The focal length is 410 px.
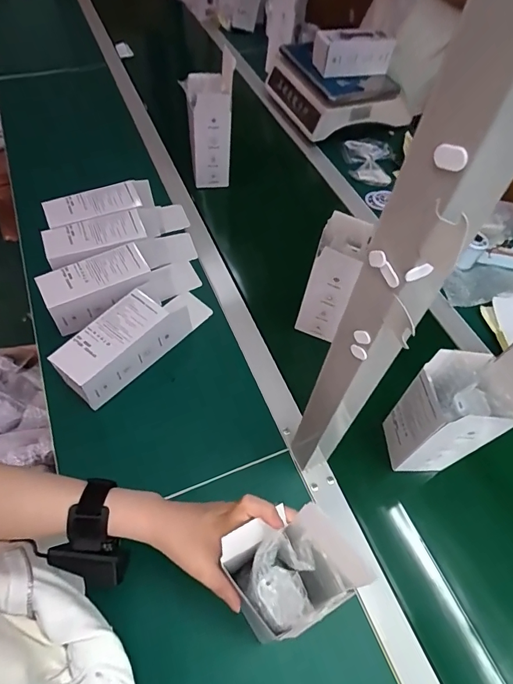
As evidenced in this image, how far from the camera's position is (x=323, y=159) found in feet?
3.339

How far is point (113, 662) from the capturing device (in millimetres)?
352

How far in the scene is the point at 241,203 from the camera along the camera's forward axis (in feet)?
4.776

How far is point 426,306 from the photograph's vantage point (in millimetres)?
273

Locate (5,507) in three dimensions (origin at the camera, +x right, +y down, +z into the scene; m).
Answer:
(-0.219, 0.144, 0.358)

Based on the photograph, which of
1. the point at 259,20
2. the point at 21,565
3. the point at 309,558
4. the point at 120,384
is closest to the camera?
the point at 309,558

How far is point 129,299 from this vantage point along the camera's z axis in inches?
24.21

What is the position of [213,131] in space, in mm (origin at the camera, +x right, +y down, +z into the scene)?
(-83, -403, 788)

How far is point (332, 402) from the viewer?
1.302ft

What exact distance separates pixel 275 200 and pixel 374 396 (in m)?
1.101

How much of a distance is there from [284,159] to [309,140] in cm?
40.4

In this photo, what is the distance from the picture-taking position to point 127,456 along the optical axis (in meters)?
0.645

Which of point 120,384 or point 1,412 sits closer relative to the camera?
point 120,384

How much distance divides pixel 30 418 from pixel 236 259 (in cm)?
95.2

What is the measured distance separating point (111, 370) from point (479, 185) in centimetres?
49.3

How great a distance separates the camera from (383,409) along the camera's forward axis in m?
0.604

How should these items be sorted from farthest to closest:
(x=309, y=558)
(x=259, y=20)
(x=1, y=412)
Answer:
(x=259, y=20), (x=1, y=412), (x=309, y=558)

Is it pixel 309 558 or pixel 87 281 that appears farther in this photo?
pixel 87 281

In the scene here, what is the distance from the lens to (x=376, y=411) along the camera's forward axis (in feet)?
1.985

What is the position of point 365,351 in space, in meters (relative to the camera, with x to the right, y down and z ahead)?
(0.082, 0.007, 0.309)

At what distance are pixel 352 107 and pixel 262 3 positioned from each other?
24.97 inches

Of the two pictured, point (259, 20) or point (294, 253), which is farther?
point (294, 253)

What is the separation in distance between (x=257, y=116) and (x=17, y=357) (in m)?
0.892
